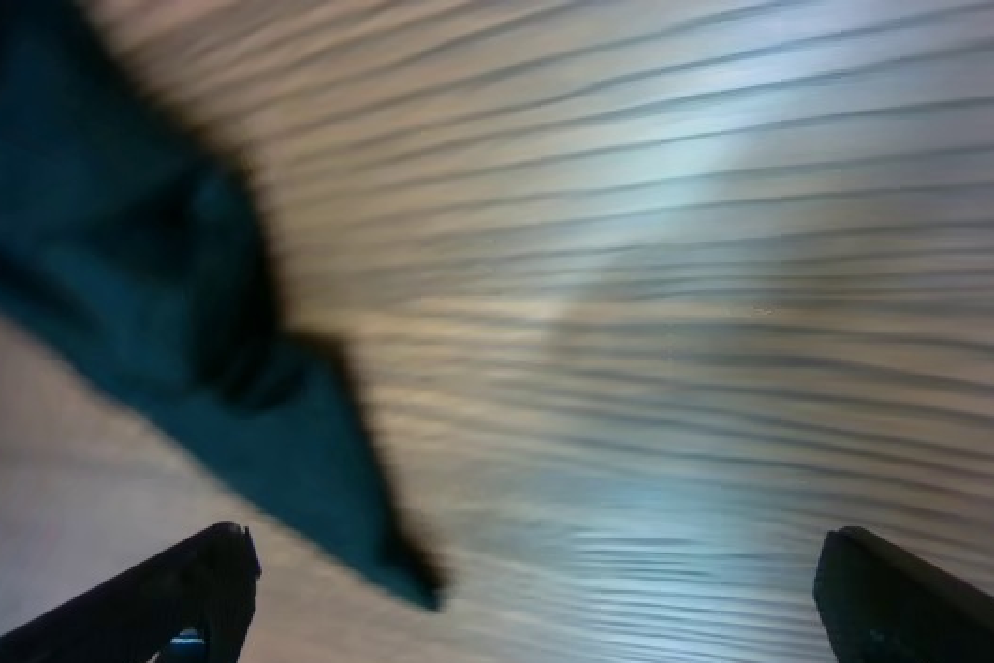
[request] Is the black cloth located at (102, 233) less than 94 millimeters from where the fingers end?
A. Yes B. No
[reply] B.
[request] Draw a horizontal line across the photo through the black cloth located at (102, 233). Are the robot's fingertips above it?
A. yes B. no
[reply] B.
